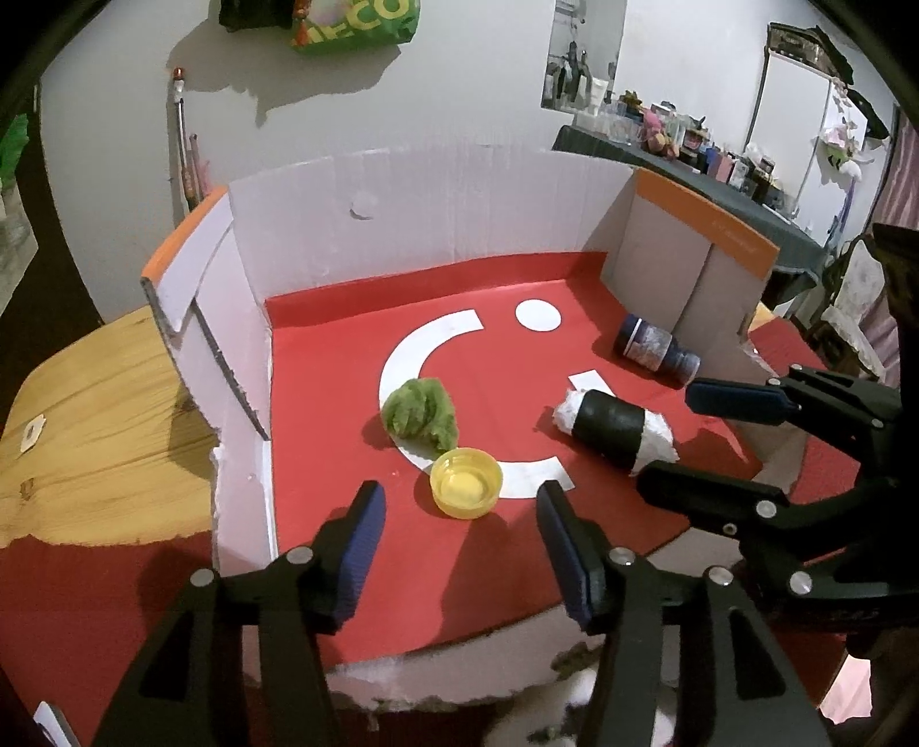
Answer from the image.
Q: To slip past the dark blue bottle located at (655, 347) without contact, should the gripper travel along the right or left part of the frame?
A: left
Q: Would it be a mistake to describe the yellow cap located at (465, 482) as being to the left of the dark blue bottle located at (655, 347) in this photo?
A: no
